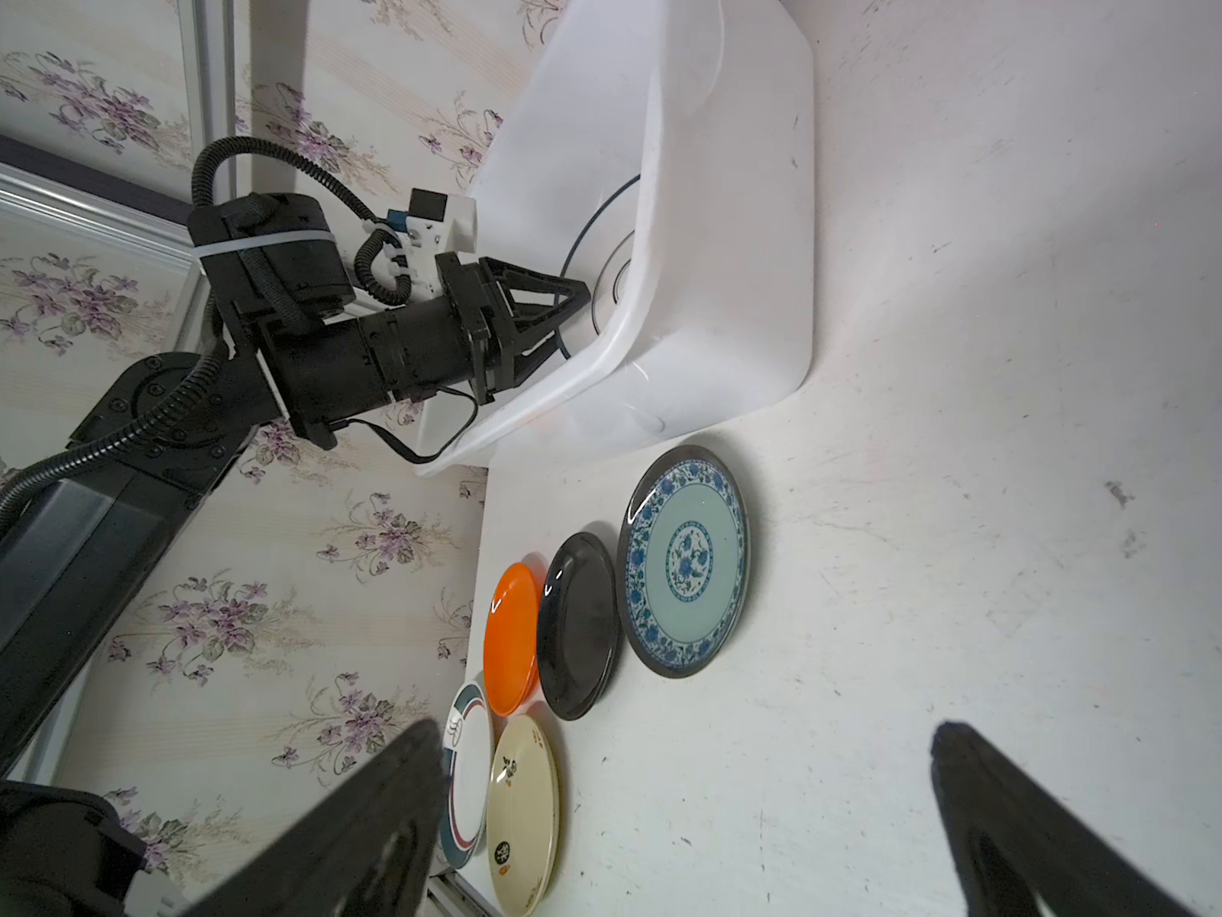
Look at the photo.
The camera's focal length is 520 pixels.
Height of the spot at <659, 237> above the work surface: 0.137m
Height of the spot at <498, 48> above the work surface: 0.162m
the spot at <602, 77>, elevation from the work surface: 0.101m
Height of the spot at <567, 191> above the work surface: 0.066m
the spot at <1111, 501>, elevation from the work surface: 0.000m
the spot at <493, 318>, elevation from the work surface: 0.154m
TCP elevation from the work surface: 0.179m
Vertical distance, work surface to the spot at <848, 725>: 0.000m
